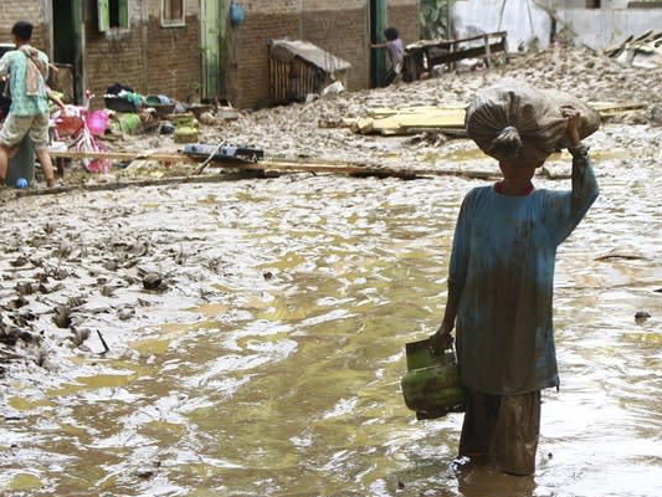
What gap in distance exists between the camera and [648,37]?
96.7 ft

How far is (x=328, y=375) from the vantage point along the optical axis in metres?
6.72

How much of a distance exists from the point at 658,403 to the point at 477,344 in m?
1.67

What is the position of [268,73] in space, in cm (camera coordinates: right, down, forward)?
(-127, -358, 2536)

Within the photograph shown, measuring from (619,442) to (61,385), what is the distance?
2856 millimetres

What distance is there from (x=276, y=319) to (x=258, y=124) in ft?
43.9

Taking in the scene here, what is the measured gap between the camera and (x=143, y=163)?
49.4ft

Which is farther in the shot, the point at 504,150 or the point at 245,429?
the point at 245,429

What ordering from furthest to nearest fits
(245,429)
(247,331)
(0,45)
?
(0,45) > (247,331) > (245,429)

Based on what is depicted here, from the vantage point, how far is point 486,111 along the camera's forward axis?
4.73m

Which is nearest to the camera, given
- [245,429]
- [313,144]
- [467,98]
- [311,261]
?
[245,429]

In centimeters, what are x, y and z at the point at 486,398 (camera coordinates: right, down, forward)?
(63, 61, 502)

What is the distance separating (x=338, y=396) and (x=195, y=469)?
4.12 feet

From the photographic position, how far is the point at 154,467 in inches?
208

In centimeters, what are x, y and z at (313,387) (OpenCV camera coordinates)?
(-9, 73, 653)

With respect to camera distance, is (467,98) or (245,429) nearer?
(245,429)

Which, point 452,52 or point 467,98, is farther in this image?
point 452,52

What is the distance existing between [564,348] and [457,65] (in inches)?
924

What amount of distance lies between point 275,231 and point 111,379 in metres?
4.56

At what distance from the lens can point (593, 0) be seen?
123 ft

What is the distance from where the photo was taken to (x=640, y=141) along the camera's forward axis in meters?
17.5

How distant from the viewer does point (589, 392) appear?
20.8 ft

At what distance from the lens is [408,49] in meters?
28.7
